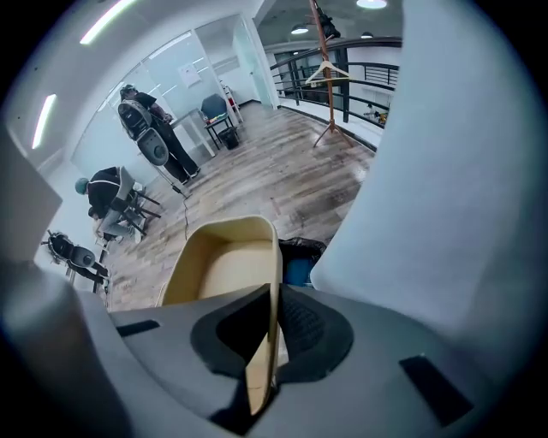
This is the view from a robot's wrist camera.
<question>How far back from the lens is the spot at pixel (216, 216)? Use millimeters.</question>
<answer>Looking through the camera, the spot at pixel (216, 216) is about 1046 millimeters away.</answer>
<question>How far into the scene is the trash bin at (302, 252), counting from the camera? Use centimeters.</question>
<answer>The trash bin at (302, 252) has a depth from the camera of 50 centimeters.</answer>
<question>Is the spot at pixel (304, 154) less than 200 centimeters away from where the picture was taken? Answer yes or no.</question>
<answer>Yes.</answer>
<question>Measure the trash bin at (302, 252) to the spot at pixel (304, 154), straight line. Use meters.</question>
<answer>A string stretched from the trash bin at (302, 252) to the spot at pixel (304, 154) would measure 1.03 meters.</answer>
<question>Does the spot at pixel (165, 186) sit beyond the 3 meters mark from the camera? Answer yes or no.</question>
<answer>No.</answer>
